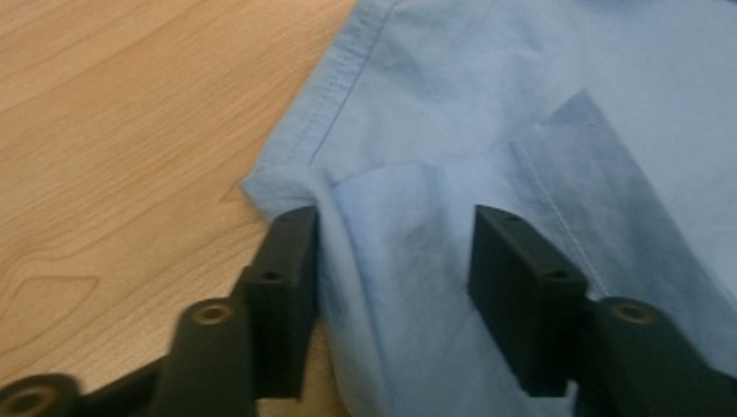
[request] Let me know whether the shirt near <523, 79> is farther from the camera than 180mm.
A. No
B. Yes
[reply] A
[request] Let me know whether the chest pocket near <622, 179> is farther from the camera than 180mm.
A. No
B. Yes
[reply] A
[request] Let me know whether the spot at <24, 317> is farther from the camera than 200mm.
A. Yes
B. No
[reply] B
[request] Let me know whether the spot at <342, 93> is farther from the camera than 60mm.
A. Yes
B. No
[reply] A
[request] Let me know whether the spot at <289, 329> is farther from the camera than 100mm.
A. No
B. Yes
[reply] A
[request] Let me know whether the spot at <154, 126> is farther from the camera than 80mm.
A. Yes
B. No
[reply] A
